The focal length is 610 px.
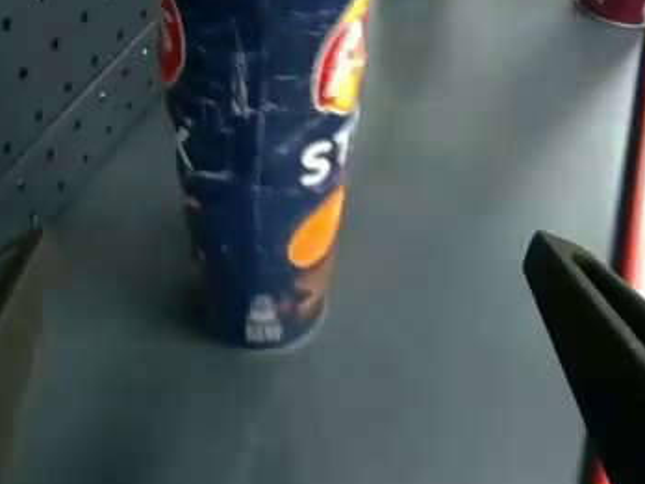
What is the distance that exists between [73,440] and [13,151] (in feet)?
0.467

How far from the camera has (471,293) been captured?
31.9cm

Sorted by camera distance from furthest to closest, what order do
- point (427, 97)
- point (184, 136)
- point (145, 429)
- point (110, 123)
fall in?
point (427, 97) > point (110, 123) > point (145, 429) > point (184, 136)

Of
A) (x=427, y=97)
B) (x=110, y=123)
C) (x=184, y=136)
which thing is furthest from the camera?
(x=427, y=97)

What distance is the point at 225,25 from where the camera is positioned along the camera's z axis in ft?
0.514

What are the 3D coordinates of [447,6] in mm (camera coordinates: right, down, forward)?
(94, -180, 495)

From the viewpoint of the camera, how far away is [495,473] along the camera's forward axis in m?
0.260

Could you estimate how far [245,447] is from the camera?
0.258 metres

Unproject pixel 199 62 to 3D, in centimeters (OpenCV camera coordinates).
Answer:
(-3.5, -4.9, 16.8)

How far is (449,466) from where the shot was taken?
0.855ft

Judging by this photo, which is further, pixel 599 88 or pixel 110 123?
pixel 599 88

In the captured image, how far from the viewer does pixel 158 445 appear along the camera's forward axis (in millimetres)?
256

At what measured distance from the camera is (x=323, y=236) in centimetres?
23.4

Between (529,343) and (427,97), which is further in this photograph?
(427,97)

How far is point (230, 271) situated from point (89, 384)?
0.096 m

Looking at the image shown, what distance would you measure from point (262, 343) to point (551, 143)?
9.07 inches

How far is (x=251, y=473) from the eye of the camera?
251 millimetres

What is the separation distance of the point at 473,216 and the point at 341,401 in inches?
5.44

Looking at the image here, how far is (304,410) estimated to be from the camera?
0.271 metres

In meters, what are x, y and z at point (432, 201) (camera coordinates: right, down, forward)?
(0.061, -0.022, 0.360)

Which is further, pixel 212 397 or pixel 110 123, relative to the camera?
pixel 110 123

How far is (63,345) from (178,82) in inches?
6.48

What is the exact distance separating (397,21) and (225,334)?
306mm
